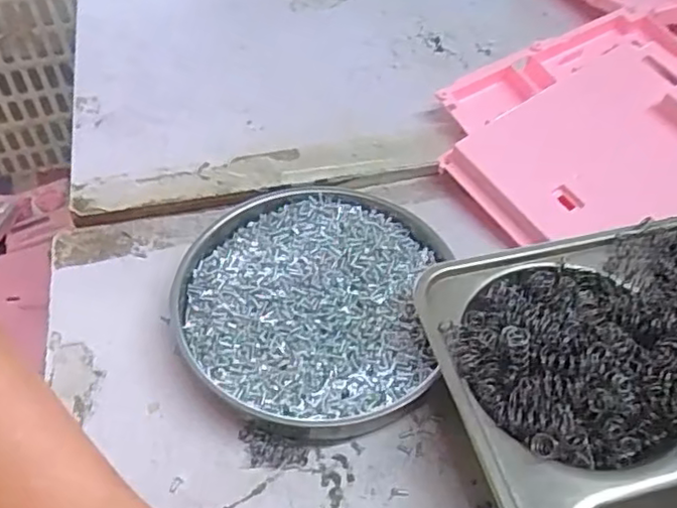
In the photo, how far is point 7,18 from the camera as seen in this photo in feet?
3.65

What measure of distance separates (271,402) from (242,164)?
158 millimetres

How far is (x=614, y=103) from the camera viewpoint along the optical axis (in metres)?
0.37

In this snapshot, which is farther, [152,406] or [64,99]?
[64,99]

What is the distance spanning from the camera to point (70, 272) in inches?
13.52

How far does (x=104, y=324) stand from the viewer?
324mm

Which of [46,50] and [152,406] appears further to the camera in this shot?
[46,50]

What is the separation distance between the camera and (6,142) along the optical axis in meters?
1.28

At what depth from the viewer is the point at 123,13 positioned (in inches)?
19.92

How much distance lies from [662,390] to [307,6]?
38.9 centimetres

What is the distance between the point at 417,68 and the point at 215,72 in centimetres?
14.1

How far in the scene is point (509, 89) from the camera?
0.42 m

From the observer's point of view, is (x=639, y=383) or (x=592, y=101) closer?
(x=639, y=383)

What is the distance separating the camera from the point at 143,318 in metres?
0.33

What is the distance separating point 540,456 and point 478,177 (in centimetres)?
17.1

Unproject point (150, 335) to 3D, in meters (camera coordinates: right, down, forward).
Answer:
(-0.092, 0.040, 0.320)

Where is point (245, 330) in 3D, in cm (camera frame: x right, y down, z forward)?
(-4.3, 3.5, 30.1)

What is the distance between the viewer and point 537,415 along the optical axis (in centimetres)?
25.0

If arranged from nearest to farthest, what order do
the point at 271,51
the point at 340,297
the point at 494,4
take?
the point at 340,297 < the point at 271,51 < the point at 494,4

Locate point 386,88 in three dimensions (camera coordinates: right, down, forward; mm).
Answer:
(32, -112, 442)

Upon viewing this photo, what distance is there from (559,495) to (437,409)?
72 mm

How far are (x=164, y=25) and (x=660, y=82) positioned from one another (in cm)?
34.9

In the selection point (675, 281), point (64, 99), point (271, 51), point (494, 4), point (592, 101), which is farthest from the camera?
point (64, 99)
